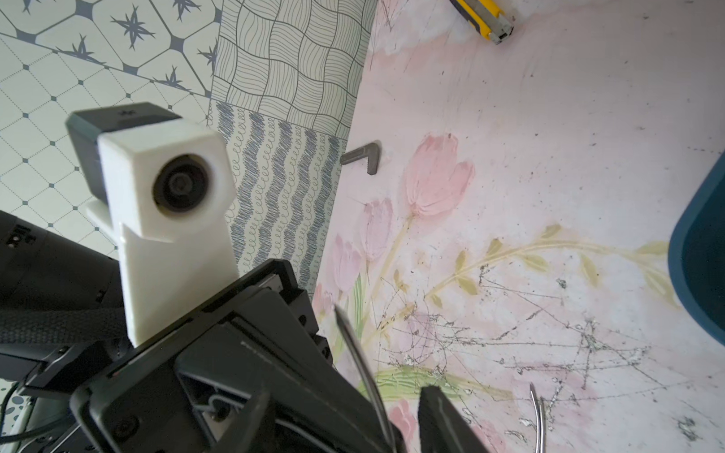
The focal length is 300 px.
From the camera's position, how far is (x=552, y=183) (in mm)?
298

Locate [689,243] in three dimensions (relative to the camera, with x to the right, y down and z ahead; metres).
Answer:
(0.180, 0.009, 0.179)

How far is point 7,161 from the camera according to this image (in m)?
0.39

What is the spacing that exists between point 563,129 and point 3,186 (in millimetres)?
703

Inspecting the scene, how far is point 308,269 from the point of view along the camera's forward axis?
70.8cm

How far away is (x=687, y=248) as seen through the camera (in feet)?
0.58

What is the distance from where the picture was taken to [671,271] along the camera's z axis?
0.18 m

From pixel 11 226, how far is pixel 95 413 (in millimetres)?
101

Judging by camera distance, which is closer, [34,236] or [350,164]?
[34,236]

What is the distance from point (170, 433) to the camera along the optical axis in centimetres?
10.8

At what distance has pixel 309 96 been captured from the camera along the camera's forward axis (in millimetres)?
590

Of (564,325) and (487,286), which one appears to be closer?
(564,325)

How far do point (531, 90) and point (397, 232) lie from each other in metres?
0.23

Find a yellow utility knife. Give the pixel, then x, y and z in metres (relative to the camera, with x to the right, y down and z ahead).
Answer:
[475, 3], at (0.132, -0.245, 0.370)

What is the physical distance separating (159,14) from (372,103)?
1.153 feet

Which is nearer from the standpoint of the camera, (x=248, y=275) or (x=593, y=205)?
(x=248, y=275)

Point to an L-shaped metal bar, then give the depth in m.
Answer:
[364,154], 0.541 m

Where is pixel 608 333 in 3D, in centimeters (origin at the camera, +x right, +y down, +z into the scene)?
(19.6, 8.0, 25.4)

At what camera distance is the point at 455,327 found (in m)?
0.37
